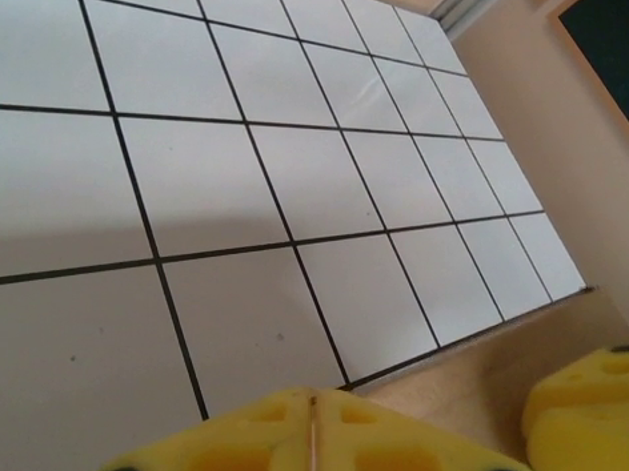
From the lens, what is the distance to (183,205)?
1.049 feet

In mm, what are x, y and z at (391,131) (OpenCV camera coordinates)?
(73, -100, 504)

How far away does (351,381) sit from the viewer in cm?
33.5

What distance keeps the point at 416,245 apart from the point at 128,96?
0.825 ft

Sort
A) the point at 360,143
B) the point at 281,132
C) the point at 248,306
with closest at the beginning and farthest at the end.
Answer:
the point at 248,306, the point at 281,132, the point at 360,143

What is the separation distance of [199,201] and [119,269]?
7.2 centimetres

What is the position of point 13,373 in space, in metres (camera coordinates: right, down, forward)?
(-0.130, 0.060, 0.225)

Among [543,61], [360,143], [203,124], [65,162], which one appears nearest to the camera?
[65,162]

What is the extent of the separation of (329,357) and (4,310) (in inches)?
7.24

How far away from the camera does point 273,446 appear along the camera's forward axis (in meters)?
0.071

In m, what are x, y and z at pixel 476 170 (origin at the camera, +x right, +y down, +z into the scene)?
(0.174, -0.070, 0.569)

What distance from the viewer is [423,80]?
0.597 metres

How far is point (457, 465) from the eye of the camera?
67 millimetres

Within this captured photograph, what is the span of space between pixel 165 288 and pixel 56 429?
88mm

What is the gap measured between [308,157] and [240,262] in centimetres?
12.2

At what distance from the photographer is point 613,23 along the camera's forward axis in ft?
2.039

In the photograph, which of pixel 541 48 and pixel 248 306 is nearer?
pixel 248 306

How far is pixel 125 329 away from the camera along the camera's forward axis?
0.865 ft

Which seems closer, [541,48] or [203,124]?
[203,124]

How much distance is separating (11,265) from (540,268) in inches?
19.24

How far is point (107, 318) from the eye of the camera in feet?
0.855

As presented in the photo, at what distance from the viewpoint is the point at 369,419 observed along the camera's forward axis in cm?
7.9

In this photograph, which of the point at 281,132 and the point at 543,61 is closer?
the point at 281,132
